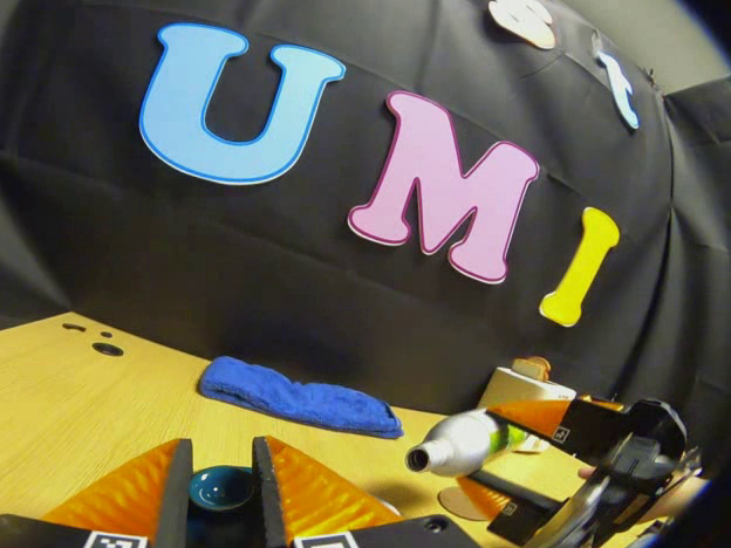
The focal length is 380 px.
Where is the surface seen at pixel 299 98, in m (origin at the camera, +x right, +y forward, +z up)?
(-0.090, 0.568, 0.340)

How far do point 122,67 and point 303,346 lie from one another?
666 mm

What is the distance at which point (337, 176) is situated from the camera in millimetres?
612

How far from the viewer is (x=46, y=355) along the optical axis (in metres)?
0.34

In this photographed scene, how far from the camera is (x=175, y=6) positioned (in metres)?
0.46

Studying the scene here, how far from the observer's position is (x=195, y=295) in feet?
1.93

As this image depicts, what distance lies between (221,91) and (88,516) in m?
0.65

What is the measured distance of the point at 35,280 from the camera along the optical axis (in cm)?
48.3

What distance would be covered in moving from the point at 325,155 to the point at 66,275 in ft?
1.76

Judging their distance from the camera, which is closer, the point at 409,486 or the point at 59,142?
the point at 409,486

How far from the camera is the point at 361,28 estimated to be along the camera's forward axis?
59.4cm

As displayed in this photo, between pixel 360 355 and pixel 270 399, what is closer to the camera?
pixel 270 399

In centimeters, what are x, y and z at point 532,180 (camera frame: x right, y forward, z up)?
(38.0, 72.8, 21.2)

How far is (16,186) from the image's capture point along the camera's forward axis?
0.41 meters

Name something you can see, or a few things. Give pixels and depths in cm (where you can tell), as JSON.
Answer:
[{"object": "dark lid", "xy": [223, 491], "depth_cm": 9.9}, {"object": "coaster", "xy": [465, 505]}]

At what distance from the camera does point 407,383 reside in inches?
28.75

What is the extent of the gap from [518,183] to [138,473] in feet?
2.61

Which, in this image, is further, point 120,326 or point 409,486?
point 120,326
